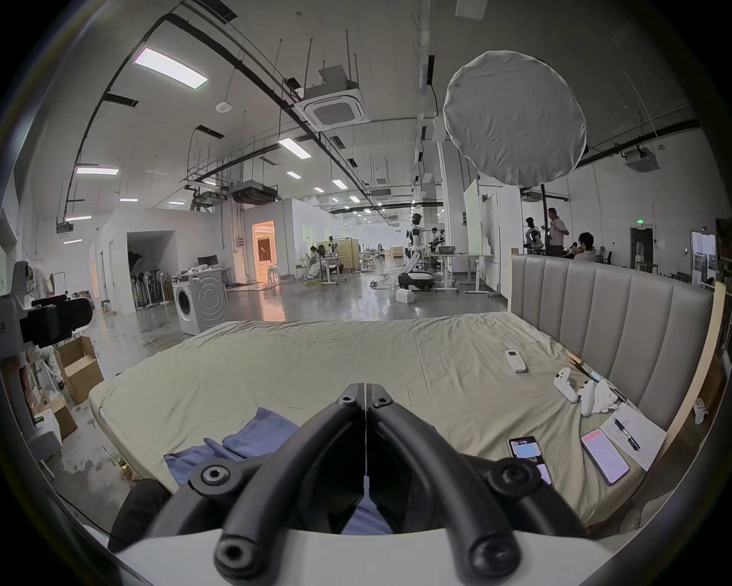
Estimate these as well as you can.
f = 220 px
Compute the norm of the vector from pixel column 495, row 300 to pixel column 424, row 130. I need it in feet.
20.5
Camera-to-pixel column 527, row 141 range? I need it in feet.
2.5
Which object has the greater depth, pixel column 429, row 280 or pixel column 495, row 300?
pixel column 429, row 280
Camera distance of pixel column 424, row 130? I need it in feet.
19.1
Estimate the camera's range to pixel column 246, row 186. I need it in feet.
19.0
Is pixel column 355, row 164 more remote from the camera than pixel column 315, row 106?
yes
